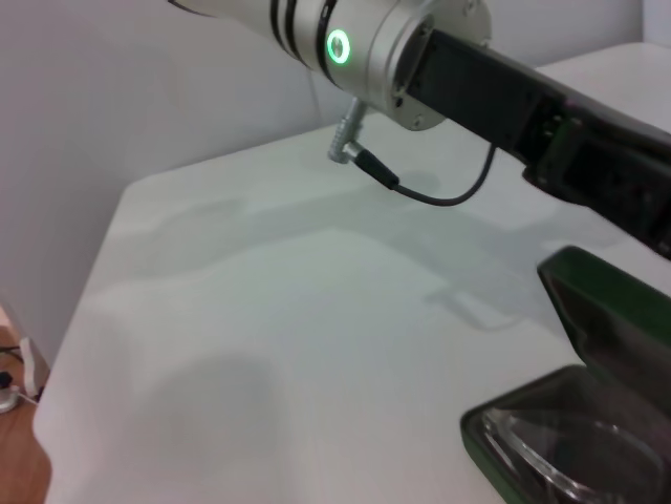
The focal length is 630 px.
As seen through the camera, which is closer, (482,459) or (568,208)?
(482,459)

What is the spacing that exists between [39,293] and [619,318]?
2.129 feet

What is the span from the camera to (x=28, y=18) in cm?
58.3

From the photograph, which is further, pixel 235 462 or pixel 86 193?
pixel 86 193

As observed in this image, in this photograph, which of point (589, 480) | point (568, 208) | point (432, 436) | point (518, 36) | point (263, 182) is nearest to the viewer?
point (589, 480)

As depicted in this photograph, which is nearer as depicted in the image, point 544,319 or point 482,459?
point 482,459

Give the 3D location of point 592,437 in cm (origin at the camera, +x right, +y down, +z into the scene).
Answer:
(9.8, 7.2, 25.2)

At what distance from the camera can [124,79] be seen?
62.5 centimetres

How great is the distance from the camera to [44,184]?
2.144 ft

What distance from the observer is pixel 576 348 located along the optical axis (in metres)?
0.27

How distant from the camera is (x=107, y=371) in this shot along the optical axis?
39.3 cm

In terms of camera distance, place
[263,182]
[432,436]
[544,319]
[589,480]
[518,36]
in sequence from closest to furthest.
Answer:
[589,480], [432,436], [544,319], [263,182], [518,36]

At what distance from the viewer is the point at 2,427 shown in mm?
1474

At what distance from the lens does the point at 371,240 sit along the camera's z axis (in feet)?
1.52

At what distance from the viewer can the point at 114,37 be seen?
60.5cm

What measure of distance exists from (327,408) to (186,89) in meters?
0.43

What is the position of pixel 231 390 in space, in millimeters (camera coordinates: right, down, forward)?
(-62, 75, 354)

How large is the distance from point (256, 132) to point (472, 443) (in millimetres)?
487

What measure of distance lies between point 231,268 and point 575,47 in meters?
0.47

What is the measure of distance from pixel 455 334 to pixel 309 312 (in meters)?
0.10

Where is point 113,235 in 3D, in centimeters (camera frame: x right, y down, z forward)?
(-20.2, -1.7, 56.4)

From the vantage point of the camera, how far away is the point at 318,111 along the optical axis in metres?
0.69

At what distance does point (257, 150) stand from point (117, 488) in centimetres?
43.1
